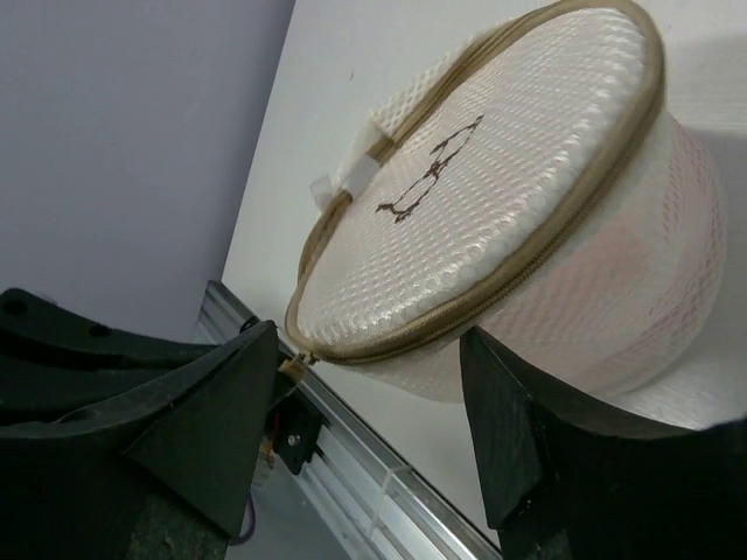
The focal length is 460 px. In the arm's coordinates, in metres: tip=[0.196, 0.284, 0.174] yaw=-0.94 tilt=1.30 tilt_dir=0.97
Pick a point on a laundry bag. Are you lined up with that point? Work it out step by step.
Laundry bag: at (525, 197)
Spot straight below the gripper: (366, 334)
Offset right in the picture ≈ 0.058 m
Offset up in the picture ≈ 0.030 m
Picture right, in the arm's axes = (cos(yaw), sin(yaw)) = (cos(-0.94), sin(-0.94)) = (0.590, -0.808)
Picture up, in the arm's axes = (-sin(yaw), cos(yaw)) = (0.808, 0.590)
Move = offset right × picture right + offset up × picture up = 0.058 × (0.590, -0.808) + 0.030 × (0.808, 0.590) = (0.058, -0.029) m
Target = tip + move = (0.196, 0.284) + (0.058, -0.029) = (0.254, 0.255) m
Length of the move = √(0.058² + (-0.029)²) = 0.065 m
Lined up (within 0.02 m)? 0.065 ≥ 0.02, so no
